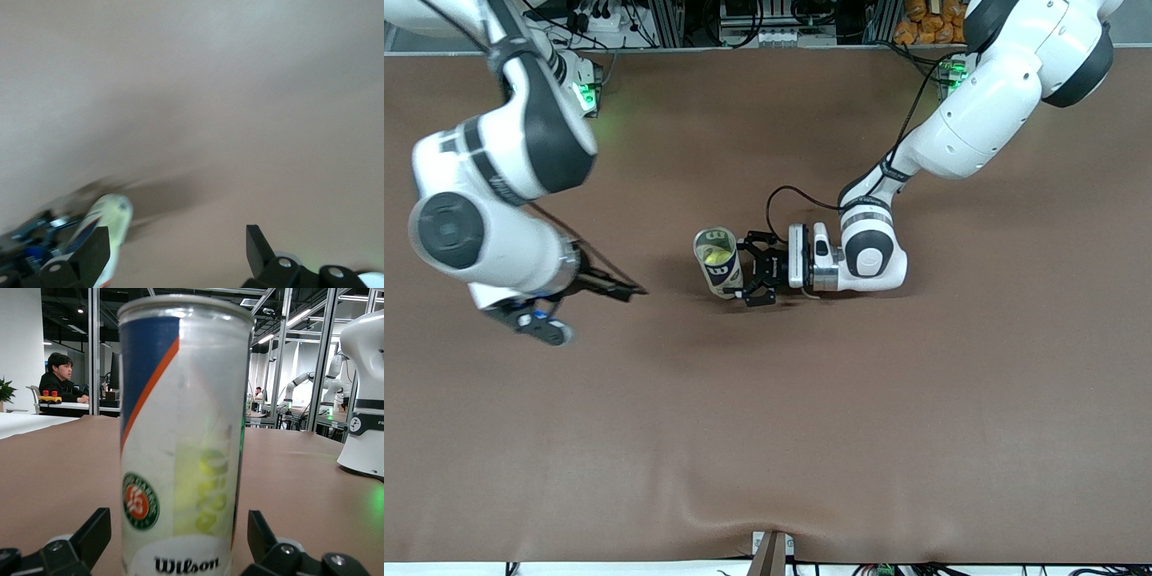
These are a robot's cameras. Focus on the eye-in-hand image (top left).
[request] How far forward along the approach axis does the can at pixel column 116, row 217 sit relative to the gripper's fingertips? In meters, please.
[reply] 0.22 meters
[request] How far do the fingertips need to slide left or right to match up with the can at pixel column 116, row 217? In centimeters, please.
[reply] left 12 centimeters
